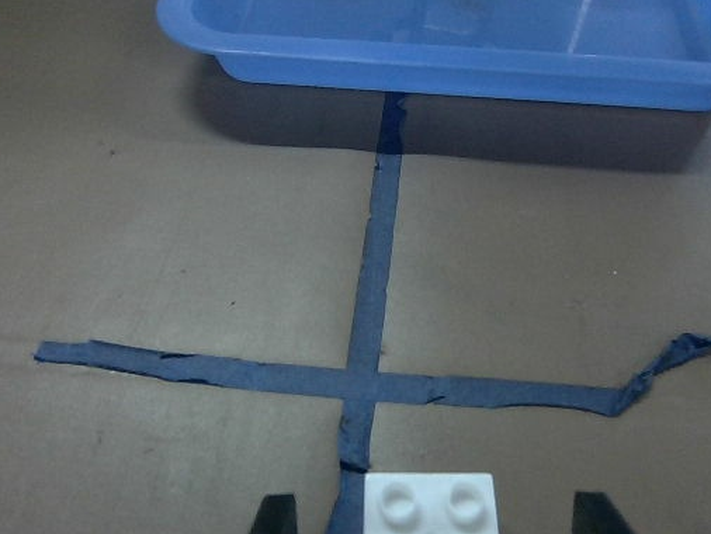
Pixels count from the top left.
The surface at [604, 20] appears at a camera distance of 32 centimetres.
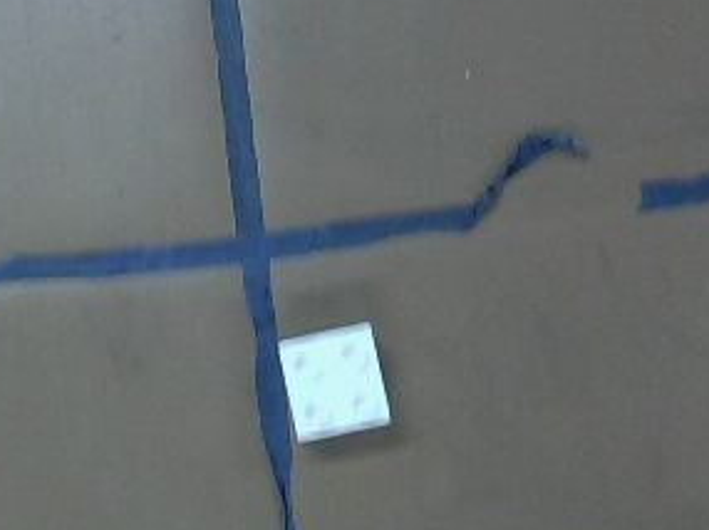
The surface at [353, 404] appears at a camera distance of 38 centimetres.
